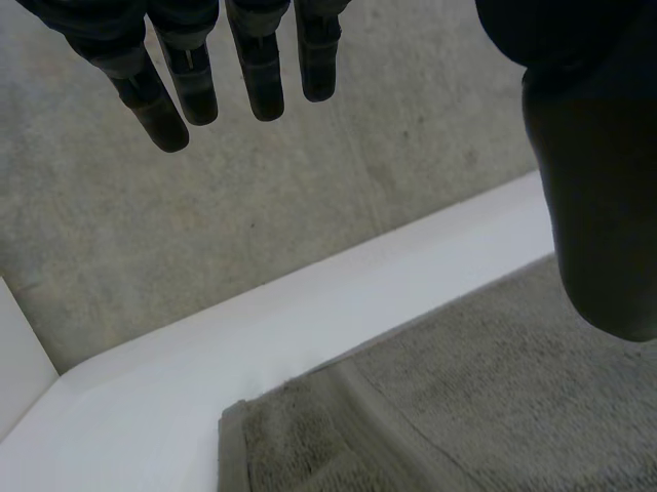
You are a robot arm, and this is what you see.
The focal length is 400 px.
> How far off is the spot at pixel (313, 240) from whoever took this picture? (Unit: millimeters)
709 millimeters.
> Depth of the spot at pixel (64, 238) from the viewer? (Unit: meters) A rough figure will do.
Depth: 0.59 meters.
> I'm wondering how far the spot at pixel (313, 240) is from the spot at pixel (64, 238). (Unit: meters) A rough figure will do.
~0.38 meters
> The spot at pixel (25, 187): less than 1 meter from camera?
Yes.
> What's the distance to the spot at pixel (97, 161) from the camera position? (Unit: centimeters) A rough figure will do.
59 centimeters, roughly.
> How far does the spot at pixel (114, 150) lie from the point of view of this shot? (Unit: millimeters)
Depth: 597 millimeters.
